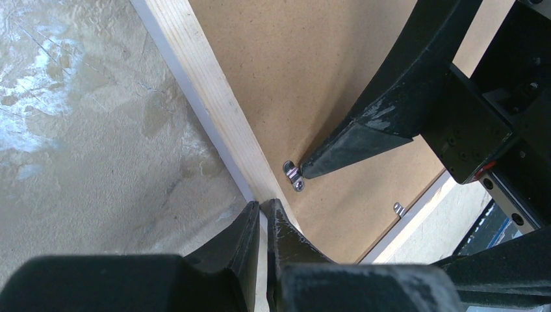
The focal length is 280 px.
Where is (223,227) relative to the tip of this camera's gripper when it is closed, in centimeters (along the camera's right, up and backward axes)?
(-2.4, -1.4, -1.2)

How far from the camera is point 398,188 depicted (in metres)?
0.230

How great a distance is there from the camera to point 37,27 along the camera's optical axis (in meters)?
0.100

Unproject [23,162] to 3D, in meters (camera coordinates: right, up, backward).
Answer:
(-0.098, -0.001, -0.106)

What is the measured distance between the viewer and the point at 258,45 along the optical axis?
138 mm

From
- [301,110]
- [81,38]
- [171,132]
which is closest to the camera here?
[81,38]

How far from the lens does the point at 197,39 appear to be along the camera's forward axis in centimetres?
11.4

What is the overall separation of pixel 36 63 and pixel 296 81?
0.112 metres

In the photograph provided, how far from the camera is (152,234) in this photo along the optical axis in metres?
0.138

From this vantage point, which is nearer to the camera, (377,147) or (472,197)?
(377,147)

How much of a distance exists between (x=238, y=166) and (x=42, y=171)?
79 millimetres

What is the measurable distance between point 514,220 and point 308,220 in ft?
0.351

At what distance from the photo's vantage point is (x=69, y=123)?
111mm

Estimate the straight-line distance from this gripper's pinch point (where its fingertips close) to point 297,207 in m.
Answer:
0.033

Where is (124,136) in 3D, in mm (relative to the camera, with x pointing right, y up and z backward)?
(-69, 10, -123)

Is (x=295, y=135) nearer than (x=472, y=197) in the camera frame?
Yes

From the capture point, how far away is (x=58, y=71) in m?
0.106

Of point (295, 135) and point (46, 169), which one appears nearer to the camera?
point (46, 169)

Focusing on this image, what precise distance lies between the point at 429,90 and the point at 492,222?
36.2 cm

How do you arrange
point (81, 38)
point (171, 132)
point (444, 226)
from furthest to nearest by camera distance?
point (444, 226) → point (171, 132) → point (81, 38)

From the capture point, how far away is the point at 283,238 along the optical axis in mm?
90

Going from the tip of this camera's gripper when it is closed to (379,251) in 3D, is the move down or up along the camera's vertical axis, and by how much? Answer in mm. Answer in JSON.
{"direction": "down", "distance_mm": 50}

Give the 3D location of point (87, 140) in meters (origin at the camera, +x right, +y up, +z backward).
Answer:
(-0.080, 0.008, -0.116)

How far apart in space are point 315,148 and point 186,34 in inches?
3.75

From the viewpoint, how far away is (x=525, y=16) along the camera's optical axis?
0.109m

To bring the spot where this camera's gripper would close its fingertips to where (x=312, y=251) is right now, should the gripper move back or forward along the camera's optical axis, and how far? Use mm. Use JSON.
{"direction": "back", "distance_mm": 72}

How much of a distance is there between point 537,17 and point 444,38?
31 mm
